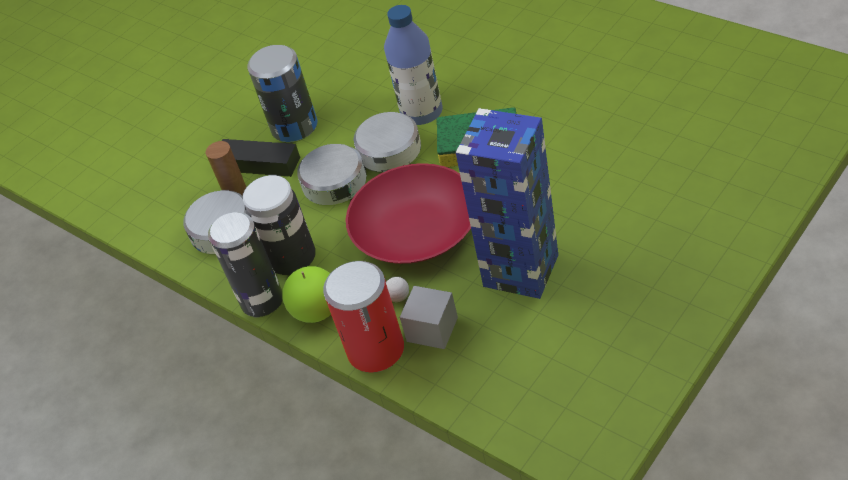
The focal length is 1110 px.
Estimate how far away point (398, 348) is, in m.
1.231
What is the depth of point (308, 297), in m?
1.259
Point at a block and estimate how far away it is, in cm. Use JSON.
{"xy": [265, 157], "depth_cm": 147.0}
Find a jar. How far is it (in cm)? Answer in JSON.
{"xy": [279, 224], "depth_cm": 128.6}
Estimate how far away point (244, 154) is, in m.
1.481
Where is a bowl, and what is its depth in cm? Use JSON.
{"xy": [409, 214], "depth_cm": 138.6}
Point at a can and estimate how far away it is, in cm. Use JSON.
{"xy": [246, 264], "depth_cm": 124.8}
